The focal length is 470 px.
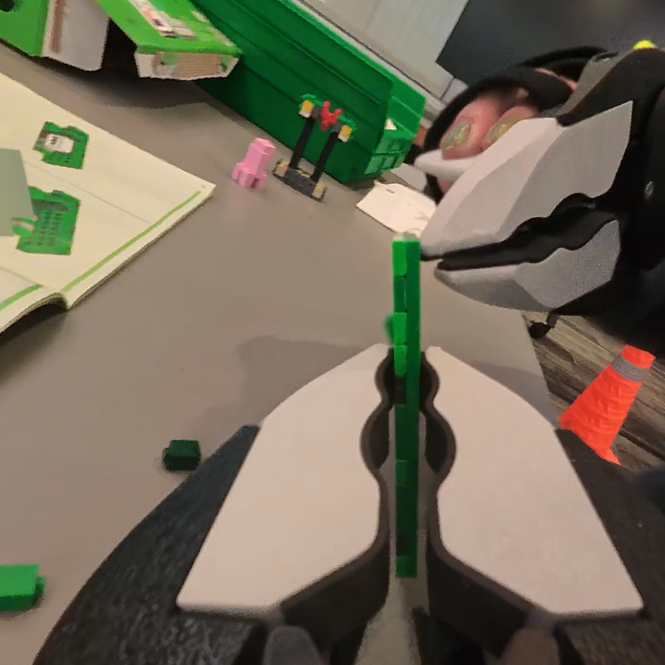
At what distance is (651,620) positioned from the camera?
0.053 meters

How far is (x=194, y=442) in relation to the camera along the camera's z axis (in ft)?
0.592

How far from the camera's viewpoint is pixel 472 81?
2.588 m

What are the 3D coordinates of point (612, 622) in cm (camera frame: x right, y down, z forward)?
(3.7, 3.8, 5.3)

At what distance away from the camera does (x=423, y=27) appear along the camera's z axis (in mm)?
3746

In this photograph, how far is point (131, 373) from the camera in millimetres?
207

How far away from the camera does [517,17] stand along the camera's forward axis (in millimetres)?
2437

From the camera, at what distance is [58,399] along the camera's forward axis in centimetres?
18.2

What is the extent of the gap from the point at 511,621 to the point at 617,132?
160 mm

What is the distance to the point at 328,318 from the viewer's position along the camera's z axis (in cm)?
32.3

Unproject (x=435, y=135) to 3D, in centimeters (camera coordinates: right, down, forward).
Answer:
(4.6, -8.2, 20.7)

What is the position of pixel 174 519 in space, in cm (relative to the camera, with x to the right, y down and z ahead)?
(-2.5, 3.0, 7.8)

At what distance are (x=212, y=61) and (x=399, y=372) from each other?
20.61 inches

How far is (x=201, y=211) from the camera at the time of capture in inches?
14.22
